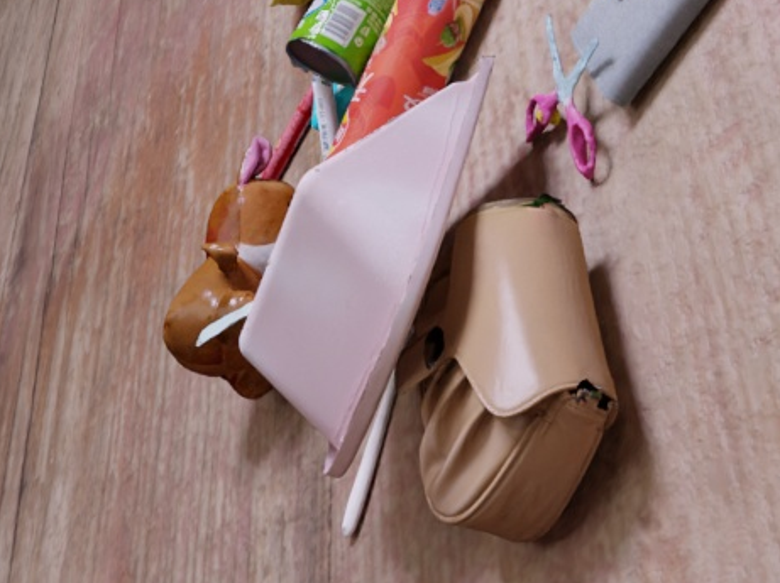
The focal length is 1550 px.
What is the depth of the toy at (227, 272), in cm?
132.3
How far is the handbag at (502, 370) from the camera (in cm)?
95.4
